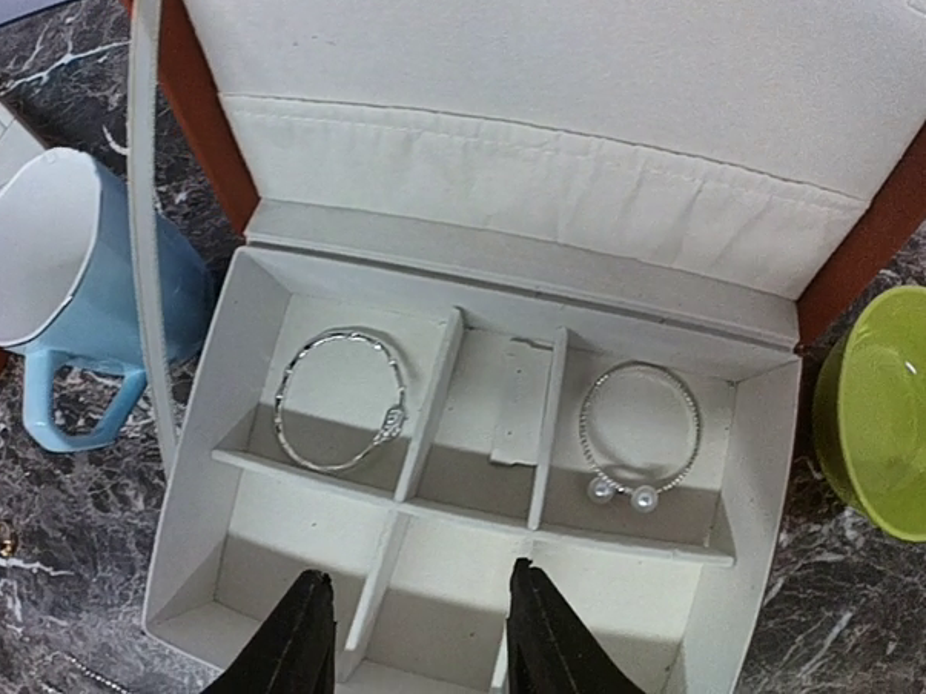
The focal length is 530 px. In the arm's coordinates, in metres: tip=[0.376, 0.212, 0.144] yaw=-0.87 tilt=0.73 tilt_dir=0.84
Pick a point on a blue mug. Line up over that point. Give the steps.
Blue mug: at (51, 278)
Where the gripper would land: (459, 526)
Gap right in the picture ≈ -0.182 m
Gap up in the picture ≈ 0.102 m
Picture right, in the arm's axes = (cos(yaw), sin(yaw)) = (cos(-0.87), sin(-0.87)) = (0.645, -0.764)
Picture up, in the arm's axes = (-sin(yaw), cos(yaw)) = (0.764, 0.645)
Move = gap right × picture right + gap up × picture up = -0.182 × (0.645, -0.764) + 0.102 × (0.764, 0.645) = (-0.039, 0.205) m
New position = tip + move = (0.376, 0.212) + (-0.039, 0.205) = (0.337, 0.417) m
Distance to move = √((-0.039)² + 0.205²) = 0.209 m
Lined up before moving (within 0.02 m)? 0.209 ≥ 0.02, so no
